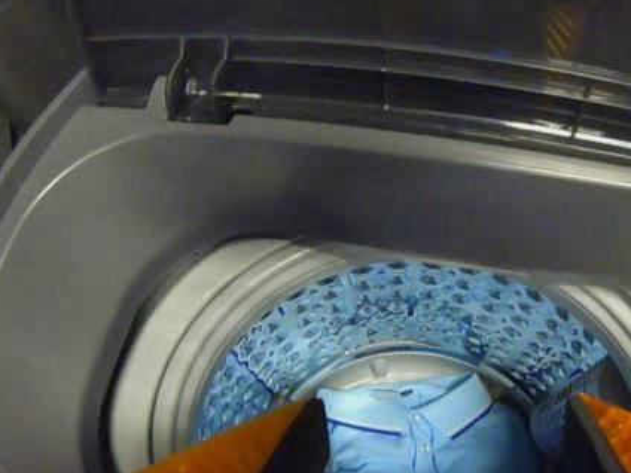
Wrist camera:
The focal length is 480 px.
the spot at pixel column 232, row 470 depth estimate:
0.110 metres.
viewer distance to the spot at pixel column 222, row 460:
0.116 metres.
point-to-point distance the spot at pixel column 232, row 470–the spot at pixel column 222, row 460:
0.006 metres.
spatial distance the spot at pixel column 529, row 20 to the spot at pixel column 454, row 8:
0.032 metres.
